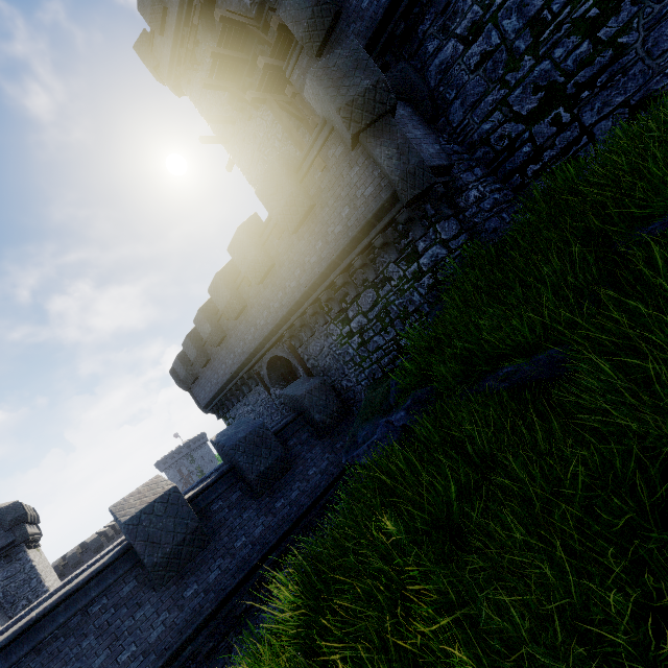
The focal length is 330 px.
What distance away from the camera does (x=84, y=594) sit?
24.2ft

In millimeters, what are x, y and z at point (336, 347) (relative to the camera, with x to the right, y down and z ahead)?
(98, 491, 12578)

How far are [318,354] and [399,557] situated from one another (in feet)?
31.4

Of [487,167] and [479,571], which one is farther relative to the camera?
[487,167]

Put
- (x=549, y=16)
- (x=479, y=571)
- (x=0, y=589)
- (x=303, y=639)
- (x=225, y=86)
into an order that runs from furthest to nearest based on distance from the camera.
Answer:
1. (x=0, y=589)
2. (x=225, y=86)
3. (x=549, y=16)
4. (x=303, y=639)
5. (x=479, y=571)

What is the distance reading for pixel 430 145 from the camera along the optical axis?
9148mm

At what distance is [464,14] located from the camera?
28.6 ft

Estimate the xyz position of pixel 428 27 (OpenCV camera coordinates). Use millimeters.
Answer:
(2631, -8534, 9305)

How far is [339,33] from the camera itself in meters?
10.4

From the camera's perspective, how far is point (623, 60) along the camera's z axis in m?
7.32

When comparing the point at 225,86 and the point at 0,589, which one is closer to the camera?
the point at 225,86

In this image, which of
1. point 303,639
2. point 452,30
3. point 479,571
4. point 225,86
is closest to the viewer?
point 479,571

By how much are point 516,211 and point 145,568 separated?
13233 mm

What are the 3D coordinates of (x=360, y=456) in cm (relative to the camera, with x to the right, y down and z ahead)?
(68, 315, 859)

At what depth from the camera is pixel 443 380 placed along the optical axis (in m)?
5.83

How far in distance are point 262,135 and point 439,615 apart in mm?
19195

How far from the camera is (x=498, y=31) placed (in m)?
8.42

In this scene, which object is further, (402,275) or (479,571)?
(402,275)

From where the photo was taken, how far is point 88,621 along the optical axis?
722 cm

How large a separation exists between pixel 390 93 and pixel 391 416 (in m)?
7.56

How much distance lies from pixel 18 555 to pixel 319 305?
3401 centimetres

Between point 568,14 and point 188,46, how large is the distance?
16.6m

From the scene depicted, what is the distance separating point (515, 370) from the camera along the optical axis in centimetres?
506
